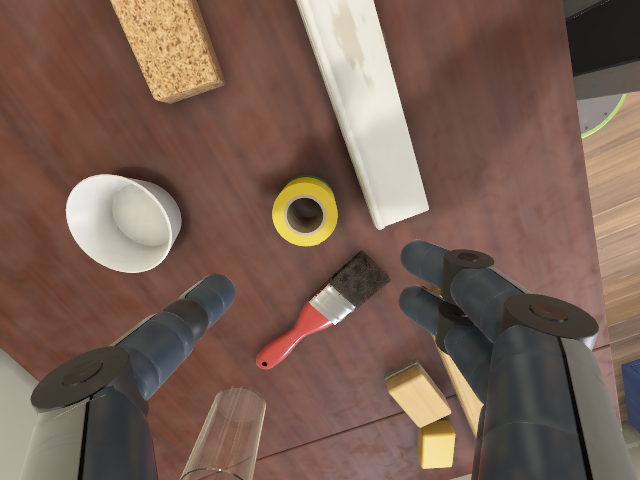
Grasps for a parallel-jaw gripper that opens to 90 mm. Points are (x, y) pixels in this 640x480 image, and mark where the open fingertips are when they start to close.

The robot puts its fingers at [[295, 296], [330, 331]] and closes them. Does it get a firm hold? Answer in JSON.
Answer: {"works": true}

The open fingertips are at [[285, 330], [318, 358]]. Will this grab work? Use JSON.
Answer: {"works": false, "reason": "off_balance"}

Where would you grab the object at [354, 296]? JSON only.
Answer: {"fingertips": [[295, 301], [330, 330]]}

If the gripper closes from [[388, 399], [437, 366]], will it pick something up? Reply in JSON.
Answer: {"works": true}

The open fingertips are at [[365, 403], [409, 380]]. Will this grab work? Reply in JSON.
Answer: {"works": false, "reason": "finger_hits_object"}

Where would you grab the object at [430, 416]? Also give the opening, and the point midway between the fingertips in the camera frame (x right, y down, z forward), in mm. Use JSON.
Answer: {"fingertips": [[383, 389], [443, 379]], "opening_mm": 87, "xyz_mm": [137, 212, 395]}

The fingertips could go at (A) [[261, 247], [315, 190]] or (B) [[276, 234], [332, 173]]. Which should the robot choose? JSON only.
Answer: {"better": "B", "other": "finger_hits_object"}

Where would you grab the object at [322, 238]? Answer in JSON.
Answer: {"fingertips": [[266, 199], [345, 216]]}

